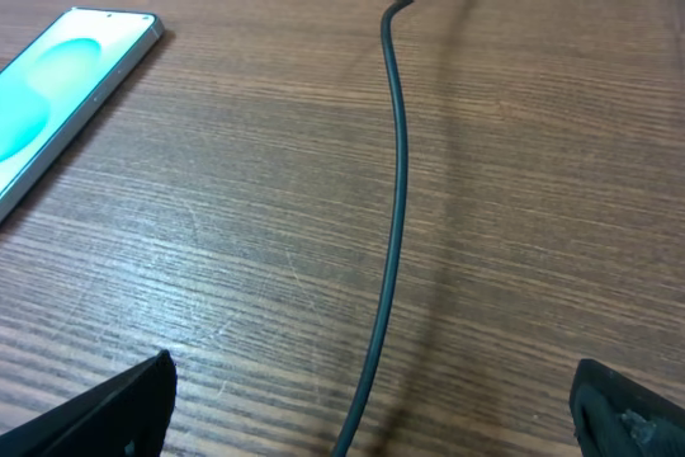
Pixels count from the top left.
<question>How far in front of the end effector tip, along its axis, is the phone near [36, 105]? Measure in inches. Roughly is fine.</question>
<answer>Approximately 5 inches.</answer>
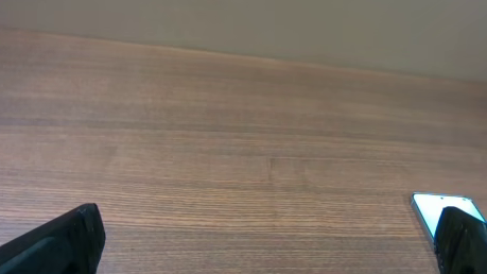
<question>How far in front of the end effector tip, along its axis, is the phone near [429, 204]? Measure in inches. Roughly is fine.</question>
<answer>Approximately 8 inches.</answer>
